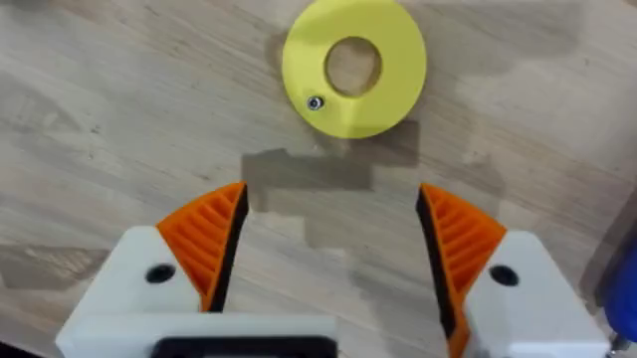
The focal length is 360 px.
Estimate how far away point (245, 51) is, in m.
0.24
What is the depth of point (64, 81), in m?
0.26
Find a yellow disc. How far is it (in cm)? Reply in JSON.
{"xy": [345, 115], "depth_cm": 23.9}
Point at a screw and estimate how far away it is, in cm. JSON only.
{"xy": [315, 100], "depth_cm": 23.6}
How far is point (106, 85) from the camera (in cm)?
25.7
